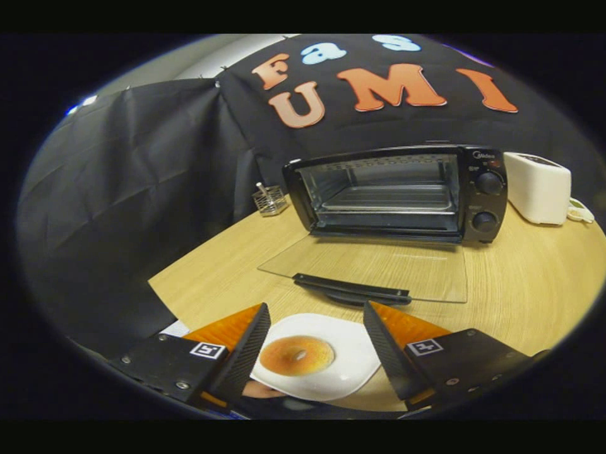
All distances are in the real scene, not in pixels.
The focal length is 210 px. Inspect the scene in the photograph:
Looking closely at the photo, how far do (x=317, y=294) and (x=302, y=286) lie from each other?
3.6 cm

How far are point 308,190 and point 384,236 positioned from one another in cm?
18.3

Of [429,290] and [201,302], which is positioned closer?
[429,290]

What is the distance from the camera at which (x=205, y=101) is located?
2.892 ft

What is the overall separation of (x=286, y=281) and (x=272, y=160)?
991 millimetres

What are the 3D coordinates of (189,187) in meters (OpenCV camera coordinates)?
(-0.573, -0.230, 0.911)

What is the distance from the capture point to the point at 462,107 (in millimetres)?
462

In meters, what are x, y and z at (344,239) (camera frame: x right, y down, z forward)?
(0.090, 0.030, 0.437)

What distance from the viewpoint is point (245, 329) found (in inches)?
3.99

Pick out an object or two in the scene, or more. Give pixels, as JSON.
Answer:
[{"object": "wooden table", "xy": [538, 278]}, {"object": "glass oven door", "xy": [374, 265]}]

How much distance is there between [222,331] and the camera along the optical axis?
0.10 m

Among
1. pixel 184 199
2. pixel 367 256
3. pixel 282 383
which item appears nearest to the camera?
pixel 282 383

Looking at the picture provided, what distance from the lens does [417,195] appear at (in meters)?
0.38

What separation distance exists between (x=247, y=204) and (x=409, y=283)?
112.9 cm

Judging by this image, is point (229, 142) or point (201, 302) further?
point (229, 142)

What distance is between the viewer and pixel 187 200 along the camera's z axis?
91.6cm

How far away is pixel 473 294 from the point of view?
7.83 inches

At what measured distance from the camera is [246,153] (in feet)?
3.75
